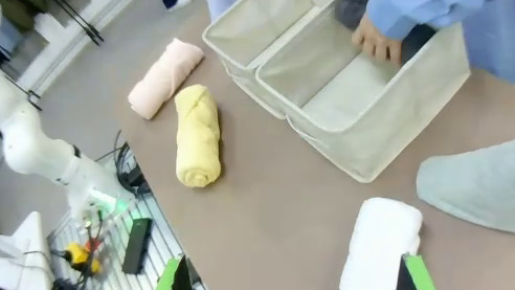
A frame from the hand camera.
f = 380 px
Suppose a depth sensor's output is colored so far things are bright and near things are dark. Which of the grey cone seen at (499, 186) or the yellow roll seen at (197, 163) shows up brighter? Format: JSON -> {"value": "the yellow roll"}
If tape were laid horizontally from the left edge of the picture, which would it reach only using more tape, the yellow roll seen at (197, 163) or the grey cone seen at (499, 186)? Format: JSON -> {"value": "the grey cone"}
Looking at this photo, which side of the grey cone seen at (499, 186) holds the yellow roll seen at (197, 163), left or right? Format: JSON -> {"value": "left"}
Were the two exactly the same model, which would appear tinier in this gripper's view, the grey cone seen at (499, 186) or the yellow roll seen at (197, 163)? Format: JSON -> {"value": "the yellow roll"}
